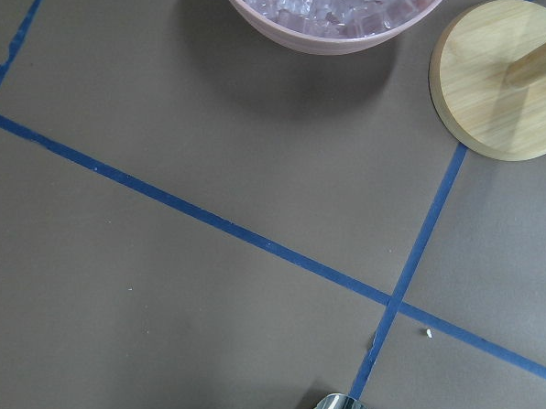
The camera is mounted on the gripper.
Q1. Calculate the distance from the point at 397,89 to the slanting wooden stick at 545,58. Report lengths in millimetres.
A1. Roughly 117 mm.

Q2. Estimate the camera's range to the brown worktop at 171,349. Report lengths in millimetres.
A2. Roughly 364 mm.

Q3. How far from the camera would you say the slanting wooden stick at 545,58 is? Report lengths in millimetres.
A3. Roughly 327 mm.

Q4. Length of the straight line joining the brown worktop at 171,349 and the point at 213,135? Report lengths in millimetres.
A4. Roughly 189 mm.

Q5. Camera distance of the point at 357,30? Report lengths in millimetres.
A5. Roughly 331 mm.

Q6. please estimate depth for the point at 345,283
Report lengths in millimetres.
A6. Roughly 373 mm.

